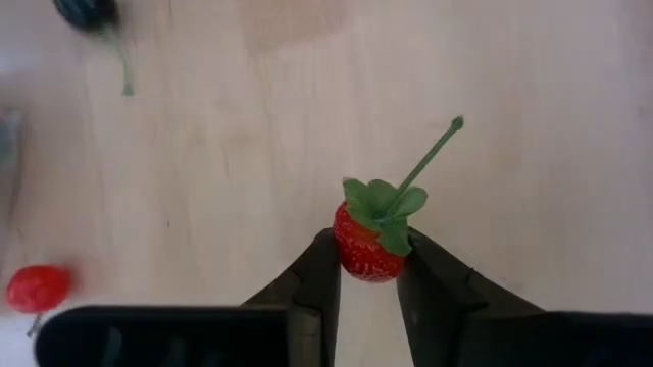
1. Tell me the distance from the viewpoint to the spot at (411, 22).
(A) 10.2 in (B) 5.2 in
B
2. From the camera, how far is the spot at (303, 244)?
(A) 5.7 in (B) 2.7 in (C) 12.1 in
A
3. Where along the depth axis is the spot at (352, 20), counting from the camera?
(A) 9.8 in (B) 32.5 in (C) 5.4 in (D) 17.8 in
C
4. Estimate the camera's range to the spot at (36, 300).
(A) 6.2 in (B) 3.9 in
A
